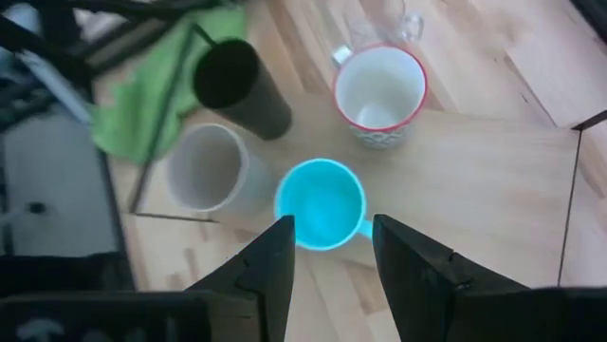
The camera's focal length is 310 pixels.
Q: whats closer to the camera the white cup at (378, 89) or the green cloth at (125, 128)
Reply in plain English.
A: Closer: the white cup
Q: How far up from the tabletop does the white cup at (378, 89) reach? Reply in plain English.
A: It's 0.105 meters tall.
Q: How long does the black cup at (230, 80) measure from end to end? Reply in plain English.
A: Looks like 0.121 meters.
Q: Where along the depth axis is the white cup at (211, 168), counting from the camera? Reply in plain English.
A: Depth: 0.352 meters.
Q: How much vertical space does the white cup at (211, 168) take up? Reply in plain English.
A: It's 0.123 meters tall.
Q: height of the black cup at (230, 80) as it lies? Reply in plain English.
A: It's 0.132 meters tall.
